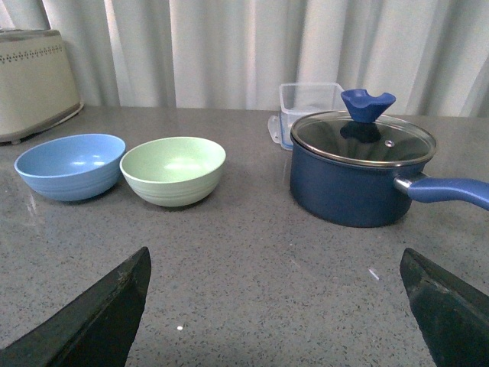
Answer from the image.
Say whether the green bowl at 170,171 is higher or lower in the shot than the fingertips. higher
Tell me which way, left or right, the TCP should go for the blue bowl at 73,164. left
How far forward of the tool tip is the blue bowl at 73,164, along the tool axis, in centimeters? 33.6 centimeters
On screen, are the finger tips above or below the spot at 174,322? above
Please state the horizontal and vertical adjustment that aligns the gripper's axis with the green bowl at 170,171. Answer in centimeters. left by 11.9 centimeters, then down by 13.6 centimeters
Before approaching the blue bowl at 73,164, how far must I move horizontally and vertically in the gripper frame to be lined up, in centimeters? left by 26.8 centimeters, then down by 12.9 centimeters
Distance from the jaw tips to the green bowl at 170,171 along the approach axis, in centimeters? 32.5 centimeters
